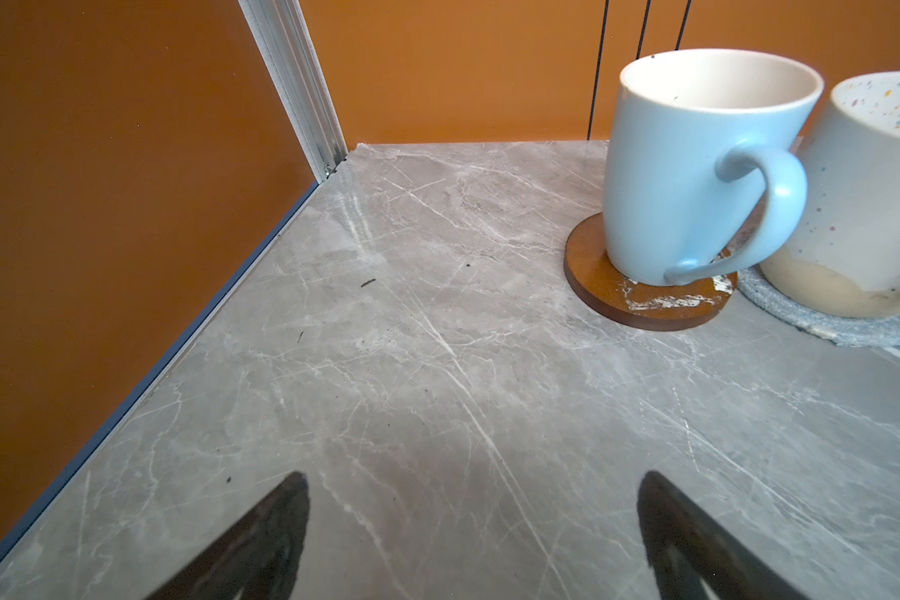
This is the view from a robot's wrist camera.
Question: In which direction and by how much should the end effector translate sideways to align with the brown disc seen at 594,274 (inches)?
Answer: 3.3 right

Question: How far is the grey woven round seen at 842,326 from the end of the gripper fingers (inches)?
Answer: 9.4

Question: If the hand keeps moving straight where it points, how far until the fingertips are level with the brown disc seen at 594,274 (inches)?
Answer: 5.9

